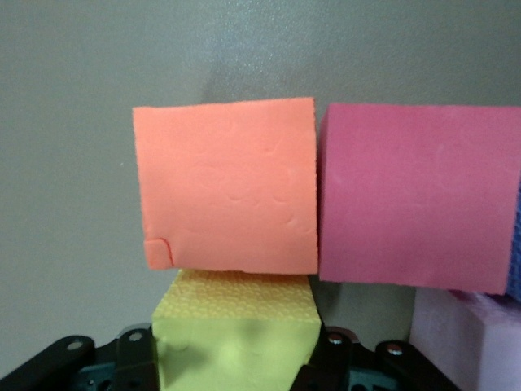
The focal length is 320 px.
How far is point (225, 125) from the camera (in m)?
0.105
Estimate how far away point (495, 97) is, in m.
0.146
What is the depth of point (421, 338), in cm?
15.4
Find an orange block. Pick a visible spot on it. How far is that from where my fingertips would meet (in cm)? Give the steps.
Where the fingertips would meet: at (243, 318), depth ≈ 16.4 cm
Orange block: at (226, 170), depth ≈ 10.6 cm
Ahead = object depth - fingertip depth = 10.6 - 16.4 = -5.8 cm
Right of the fingertips ≈ -0.2 cm
Down from the fingertips ≈ -7.2 cm
Distance = √(ahead² + right² + down²) = √((-5.8)² + (-0.2)² + (-7.2)²) = 9.2 cm
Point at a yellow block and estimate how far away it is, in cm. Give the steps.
Location: (232, 330)
Edges: (153, 330), (318, 330)
Span in pixels = 318 - 153 = 165 px
Real span ≈ 5.8 cm
Distance = focal length × real span / span in pixels = 320 × 5.8 / 165 = 11.2 cm
